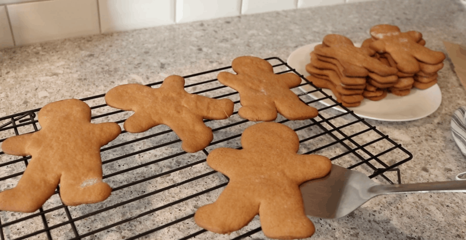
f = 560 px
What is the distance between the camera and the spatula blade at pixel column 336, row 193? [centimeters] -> ~44.3 cm
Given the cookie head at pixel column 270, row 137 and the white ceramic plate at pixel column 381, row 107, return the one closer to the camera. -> the cookie head
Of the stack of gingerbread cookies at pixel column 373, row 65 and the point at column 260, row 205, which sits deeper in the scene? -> the stack of gingerbread cookies at pixel column 373, row 65
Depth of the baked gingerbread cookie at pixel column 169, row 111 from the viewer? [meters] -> ~0.486 m
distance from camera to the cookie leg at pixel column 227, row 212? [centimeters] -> ~41.0 cm
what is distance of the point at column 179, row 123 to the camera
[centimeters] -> ~47.5 cm
